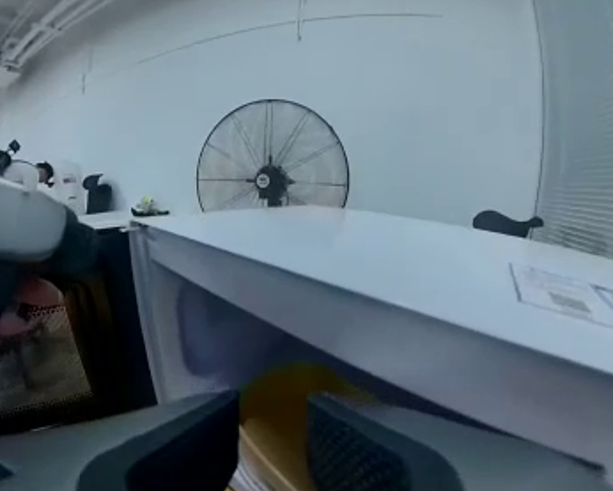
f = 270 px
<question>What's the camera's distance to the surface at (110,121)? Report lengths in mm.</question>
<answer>2025 mm.</answer>
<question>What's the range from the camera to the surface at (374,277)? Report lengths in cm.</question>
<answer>10.2 cm.</answer>
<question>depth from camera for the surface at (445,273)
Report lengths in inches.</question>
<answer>4.4 in.</answer>
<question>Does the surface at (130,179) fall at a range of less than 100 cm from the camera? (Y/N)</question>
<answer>N.</answer>
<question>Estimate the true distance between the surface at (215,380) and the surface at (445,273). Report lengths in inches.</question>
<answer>10.9 in.</answer>
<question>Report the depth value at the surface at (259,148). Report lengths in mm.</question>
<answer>1260 mm.</answer>
